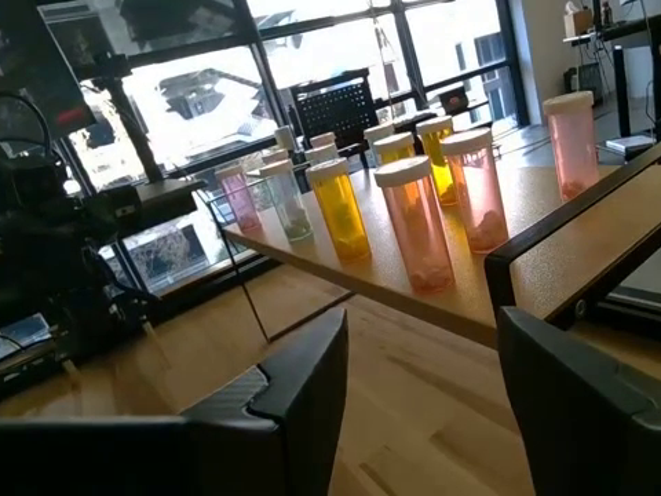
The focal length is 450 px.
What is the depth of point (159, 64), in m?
3.377
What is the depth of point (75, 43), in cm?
315.1
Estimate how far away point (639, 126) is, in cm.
363.3
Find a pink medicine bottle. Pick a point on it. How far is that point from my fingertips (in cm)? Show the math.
Where the fingertips would meet: pixel (431, 324), depth ~ 10.9 cm
Pink medicine bottle: pixel (401, 177), depth ~ 19.5 cm
Ahead = object depth - fingertip depth = 19.5 - 10.9 = 8.6 cm
Right of the fingertips ~ -0.5 cm
Down from the fingertips ~ -5.0 cm
Distance = sqrt(ahead**2 + right**2 + down**2) = sqrt(8.6**2 + (-0.5)**2 + (-5.0)**2) = 10.0 cm
